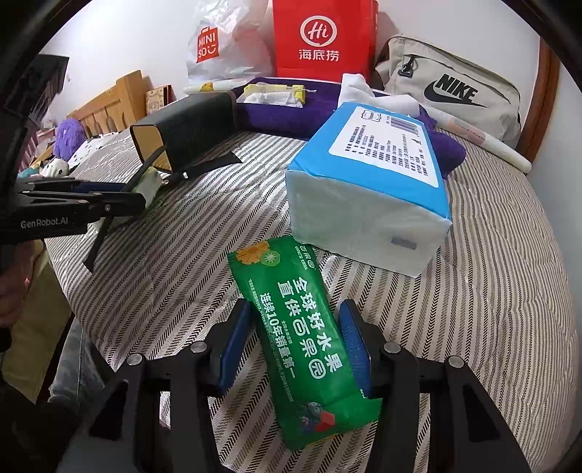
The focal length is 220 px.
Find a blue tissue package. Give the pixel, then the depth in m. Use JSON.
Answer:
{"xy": [374, 177], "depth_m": 0.100}

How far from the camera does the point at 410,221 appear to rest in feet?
0.33

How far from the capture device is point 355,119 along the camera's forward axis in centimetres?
15.0

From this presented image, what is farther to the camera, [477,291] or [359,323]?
[477,291]

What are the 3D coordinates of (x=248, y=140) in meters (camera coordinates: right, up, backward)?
(-0.059, 0.135, -0.255)

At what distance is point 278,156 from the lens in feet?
0.74

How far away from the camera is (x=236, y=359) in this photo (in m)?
0.08

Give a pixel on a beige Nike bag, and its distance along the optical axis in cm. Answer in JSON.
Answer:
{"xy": [454, 91], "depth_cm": 27.7}

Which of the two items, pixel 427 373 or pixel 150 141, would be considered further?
pixel 150 141

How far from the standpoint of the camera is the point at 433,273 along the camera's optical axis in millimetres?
136

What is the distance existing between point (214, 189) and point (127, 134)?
1.274 ft

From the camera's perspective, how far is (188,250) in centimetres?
14.9

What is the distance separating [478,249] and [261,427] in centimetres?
20.9

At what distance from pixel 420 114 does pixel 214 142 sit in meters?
0.31

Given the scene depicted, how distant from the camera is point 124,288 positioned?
128mm

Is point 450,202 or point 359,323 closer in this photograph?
point 359,323

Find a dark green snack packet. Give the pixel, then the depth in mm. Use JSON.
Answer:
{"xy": [302, 327], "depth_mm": 108}

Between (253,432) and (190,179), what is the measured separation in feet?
0.72

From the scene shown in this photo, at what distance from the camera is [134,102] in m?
0.64

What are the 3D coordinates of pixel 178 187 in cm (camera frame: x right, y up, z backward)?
(-11.8, 6.1, -19.8)
